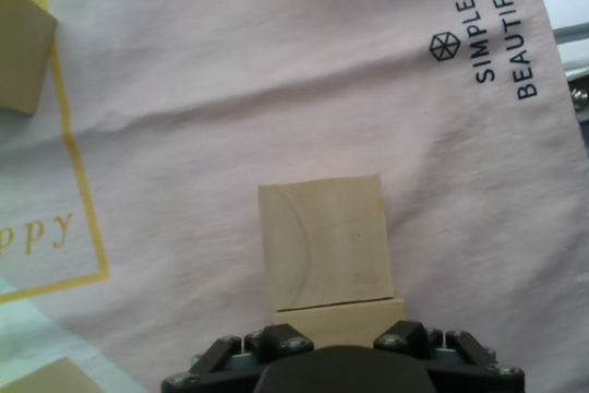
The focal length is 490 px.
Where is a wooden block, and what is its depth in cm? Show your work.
Pixel: (323, 214)
Edges: (318, 180), (332, 304)
Size in the image = √((332 - 318)² + (304 - 180)²) = 125 px
Real size ≈ 5.9 cm
Distance from the camera = focal length · real size / size in the image = 490 · 5.9 / 125 = 23.1 cm
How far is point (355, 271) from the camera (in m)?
0.233
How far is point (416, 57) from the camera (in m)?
0.299
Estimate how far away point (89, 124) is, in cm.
29.2
